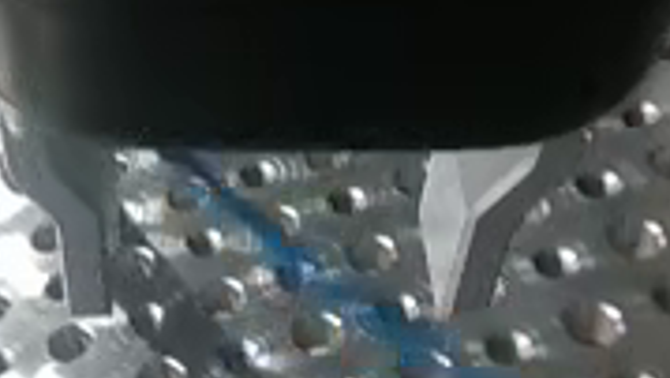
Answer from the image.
<question>From the camera, how far is the spot at (x=645, y=170) in centimeters?</question>
<answer>Maybe 21.4 cm.</answer>
<question>What depth does the camera see the spot at (x=237, y=177) at in centimeters?</question>
<answer>Approximately 22.6 cm.</answer>
<question>how far is the spot at (x=522, y=297) from the spot at (x=623, y=267) in real life
Answer in centimeters.</question>
<answer>~1.7 cm</answer>
<question>what depth is the spot at (x=544, y=218) at
Answer in centimeters.</question>
<answer>Depth: 20.9 cm.</answer>
<question>Depth estimate for the spot at (x=9, y=237), please. Answer in centimeters.</question>
<answer>It's about 22.2 cm away.</answer>
